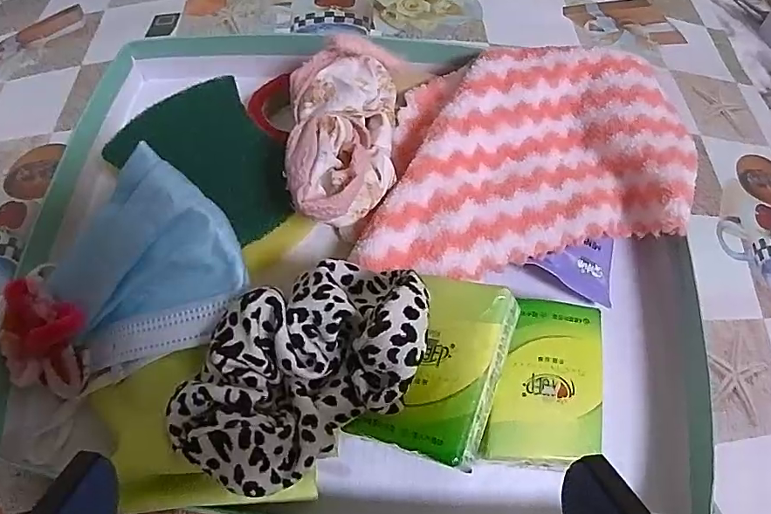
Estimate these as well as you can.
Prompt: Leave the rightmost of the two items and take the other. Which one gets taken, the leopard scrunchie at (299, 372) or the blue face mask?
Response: The blue face mask.

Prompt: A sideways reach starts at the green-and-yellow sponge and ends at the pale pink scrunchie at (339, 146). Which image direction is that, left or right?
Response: Right.

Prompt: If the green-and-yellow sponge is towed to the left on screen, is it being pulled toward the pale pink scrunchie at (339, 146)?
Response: No.

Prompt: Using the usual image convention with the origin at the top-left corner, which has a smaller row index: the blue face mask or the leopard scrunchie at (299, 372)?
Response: The blue face mask.

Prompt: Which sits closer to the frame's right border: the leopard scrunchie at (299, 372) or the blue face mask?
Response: The leopard scrunchie.

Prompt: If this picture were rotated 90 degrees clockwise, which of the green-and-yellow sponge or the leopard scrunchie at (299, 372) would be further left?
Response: The leopard scrunchie.

